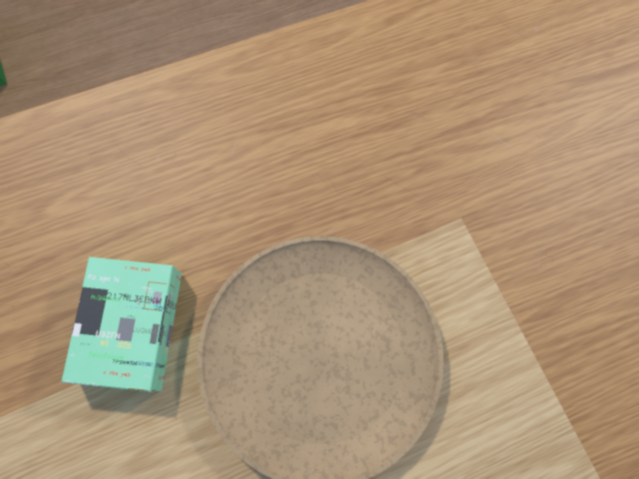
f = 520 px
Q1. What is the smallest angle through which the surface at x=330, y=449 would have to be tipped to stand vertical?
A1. approx. 71°

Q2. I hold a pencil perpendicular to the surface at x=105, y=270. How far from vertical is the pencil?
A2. approx. 0°

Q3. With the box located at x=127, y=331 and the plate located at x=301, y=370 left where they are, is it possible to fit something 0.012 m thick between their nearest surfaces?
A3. yes

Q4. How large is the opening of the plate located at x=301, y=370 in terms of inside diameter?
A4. approx. 0.175 m

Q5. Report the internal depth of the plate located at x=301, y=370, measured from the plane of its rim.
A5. approx. 0.012 m

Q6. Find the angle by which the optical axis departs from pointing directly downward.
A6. approx. 15°

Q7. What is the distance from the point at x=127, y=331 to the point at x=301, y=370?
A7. approx. 0.129 m

